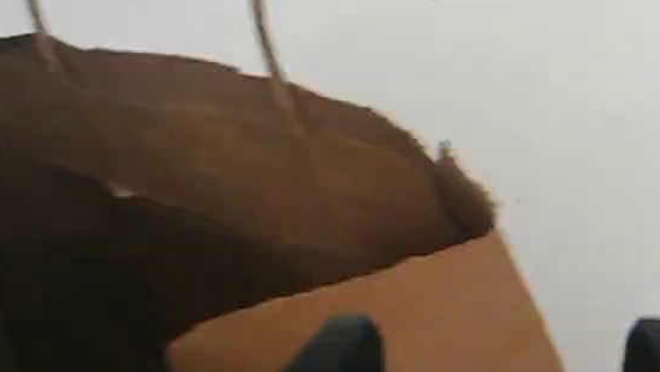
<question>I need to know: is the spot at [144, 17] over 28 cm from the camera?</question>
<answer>Yes.</answer>
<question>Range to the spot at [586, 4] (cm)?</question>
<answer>60.6</answer>
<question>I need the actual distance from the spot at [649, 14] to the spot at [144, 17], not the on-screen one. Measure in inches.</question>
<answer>11.9</answer>
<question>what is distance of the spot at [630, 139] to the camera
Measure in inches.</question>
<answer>21.4</answer>
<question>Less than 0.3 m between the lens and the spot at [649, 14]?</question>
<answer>No.</answer>
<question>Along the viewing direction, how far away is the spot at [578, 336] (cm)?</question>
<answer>49.2</answer>
